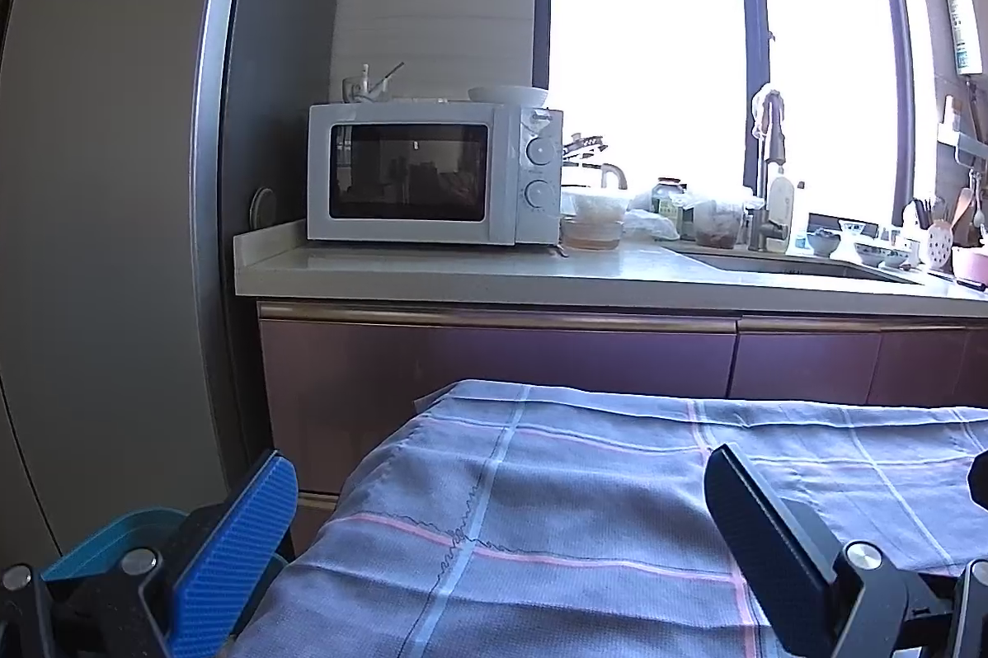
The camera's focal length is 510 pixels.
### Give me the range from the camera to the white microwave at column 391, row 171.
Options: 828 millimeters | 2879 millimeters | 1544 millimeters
828 millimeters

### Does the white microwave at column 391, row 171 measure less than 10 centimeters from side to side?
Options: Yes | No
No

